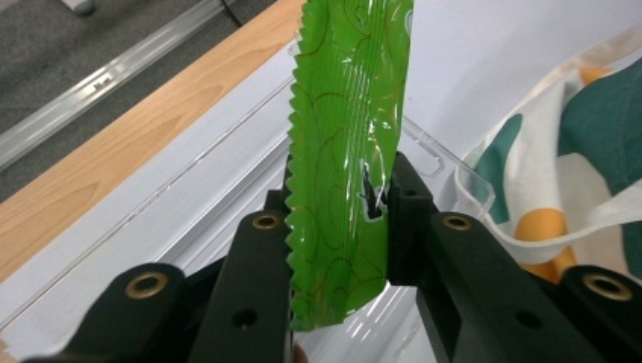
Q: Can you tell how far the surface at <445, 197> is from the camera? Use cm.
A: 29.3 cm
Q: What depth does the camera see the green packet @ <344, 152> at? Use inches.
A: 3.1 in
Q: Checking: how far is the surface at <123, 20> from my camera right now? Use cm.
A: 110.9 cm
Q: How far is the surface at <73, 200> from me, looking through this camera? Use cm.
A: 27.0 cm
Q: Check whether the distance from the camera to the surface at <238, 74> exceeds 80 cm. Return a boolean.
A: false
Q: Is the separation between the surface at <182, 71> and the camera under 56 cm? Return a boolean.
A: true
